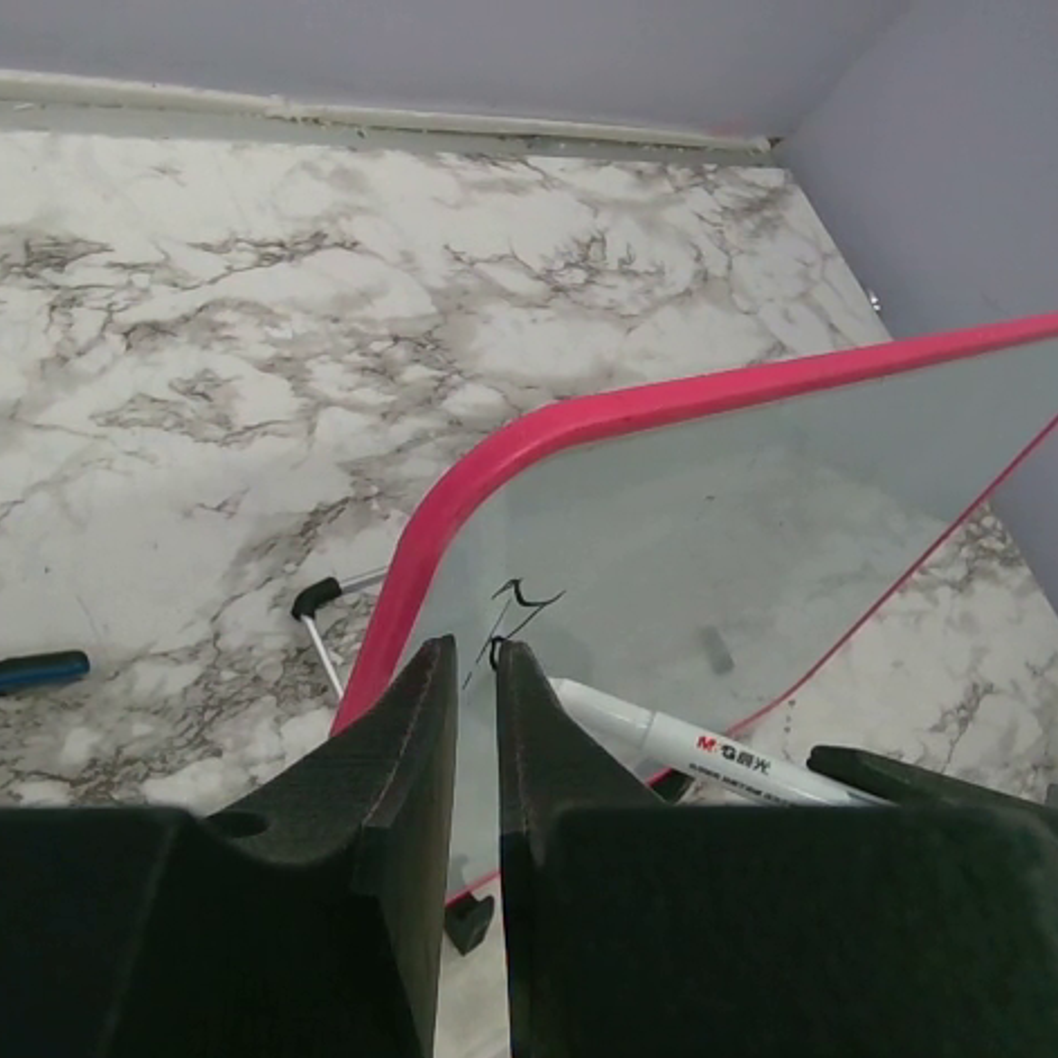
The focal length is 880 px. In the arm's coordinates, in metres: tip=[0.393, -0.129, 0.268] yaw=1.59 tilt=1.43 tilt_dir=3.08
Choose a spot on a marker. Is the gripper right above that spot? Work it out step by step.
Marker: pixel (668, 740)
Spot straight below the gripper: (182, 889)
Offset right in the picture ~ 0.054 m
Offset up in the picture ~ 0.000 m
Picture right, in the arm's axes = (cos(yaw), sin(yaw)) = (cos(1.59), sin(1.59)) = (-0.019, 1.000)
Picture up, in the arm's axes = (-sin(yaw), cos(yaw)) = (-1.000, -0.019)
Move = offset right * picture right + offset up * picture up = 0.054 * (-0.019, 1.000) + 0.000 * (-1.000, -0.019) = (-0.001, 0.054) m
Goal = tip + move = (0.393, -0.129) + (-0.001, 0.054) = (0.392, -0.075) m
Length of the move = sqrt((-0.001)**2 + 0.054**2) = 0.054 m
Lined up (within 0.02 m)? 0.054 >= 0.02, so no
